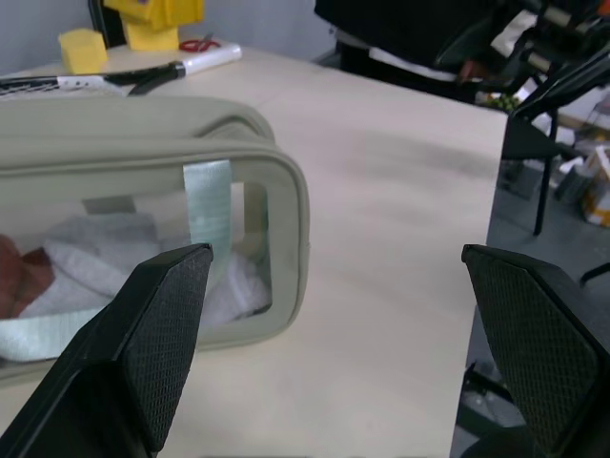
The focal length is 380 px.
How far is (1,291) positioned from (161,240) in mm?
102

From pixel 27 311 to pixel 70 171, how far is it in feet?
0.350

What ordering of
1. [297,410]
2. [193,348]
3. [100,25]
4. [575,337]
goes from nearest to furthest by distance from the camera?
[575,337] < [193,348] < [297,410] < [100,25]

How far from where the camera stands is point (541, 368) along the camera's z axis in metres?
0.070

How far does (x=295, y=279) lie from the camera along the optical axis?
0.262 metres

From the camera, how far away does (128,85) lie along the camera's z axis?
0.610 m

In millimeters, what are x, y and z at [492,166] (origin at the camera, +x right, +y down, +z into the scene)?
(270, -97, 545)

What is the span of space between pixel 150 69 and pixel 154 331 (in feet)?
2.245

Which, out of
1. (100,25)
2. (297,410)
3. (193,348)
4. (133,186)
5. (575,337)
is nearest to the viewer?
(575,337)

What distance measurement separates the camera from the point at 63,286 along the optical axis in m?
0.241

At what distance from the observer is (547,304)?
0.069 m

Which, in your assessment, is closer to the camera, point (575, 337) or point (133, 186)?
point (575, 337)

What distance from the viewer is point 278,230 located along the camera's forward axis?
23.5cm

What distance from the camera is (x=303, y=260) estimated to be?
25.5cm

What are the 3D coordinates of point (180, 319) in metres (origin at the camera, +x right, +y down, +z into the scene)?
(-0.027, 0.018, 0.080)

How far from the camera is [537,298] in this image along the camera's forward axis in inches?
2.82

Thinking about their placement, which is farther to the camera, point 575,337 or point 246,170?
point 246,170

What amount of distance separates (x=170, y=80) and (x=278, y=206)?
54.6 cm

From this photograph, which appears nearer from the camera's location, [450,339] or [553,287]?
[553,287]

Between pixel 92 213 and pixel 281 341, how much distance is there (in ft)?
0.540

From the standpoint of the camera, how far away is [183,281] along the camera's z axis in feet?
0.270

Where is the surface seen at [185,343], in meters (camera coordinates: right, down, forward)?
(-0.026, 0.024, 0.082)

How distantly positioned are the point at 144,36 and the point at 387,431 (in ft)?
2.695
